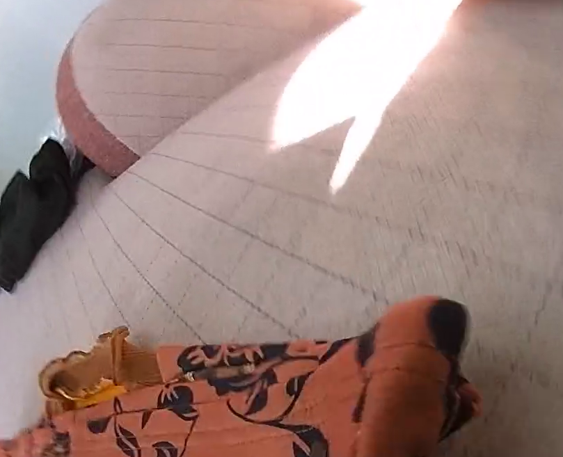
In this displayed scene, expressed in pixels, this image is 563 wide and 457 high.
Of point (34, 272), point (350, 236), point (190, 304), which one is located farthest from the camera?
point (34, 272)

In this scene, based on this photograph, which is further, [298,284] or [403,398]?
[298,284]

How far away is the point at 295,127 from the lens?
313 mm

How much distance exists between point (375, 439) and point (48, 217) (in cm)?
64.2

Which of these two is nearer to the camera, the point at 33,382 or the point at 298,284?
the point at 298,284

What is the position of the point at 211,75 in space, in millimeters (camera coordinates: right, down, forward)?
(-93, -197, 518)

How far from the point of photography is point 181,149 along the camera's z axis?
0.445m

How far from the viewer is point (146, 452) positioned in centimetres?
16.8

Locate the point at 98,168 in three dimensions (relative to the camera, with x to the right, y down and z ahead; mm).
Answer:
(-302, -112, 661)

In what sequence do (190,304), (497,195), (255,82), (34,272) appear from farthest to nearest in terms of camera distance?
(34,272), (255,82), (190,304), (497,195)

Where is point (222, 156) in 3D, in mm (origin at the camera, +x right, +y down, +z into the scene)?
(-51, -62, 362)

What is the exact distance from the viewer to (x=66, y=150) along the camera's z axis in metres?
0.644

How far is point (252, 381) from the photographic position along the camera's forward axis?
156 mm

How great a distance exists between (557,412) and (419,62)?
9.41 inches

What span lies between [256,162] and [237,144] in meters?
0.053

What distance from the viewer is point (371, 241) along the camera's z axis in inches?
7.67

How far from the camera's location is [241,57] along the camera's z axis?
0.499 metres

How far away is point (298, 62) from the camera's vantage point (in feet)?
1.318

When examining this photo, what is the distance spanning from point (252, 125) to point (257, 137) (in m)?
0.026

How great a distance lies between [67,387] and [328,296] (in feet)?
0.643

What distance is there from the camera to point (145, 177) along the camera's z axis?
0.477 m

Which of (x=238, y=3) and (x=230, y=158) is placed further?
(x=238, y=3)

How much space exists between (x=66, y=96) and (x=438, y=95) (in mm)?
582
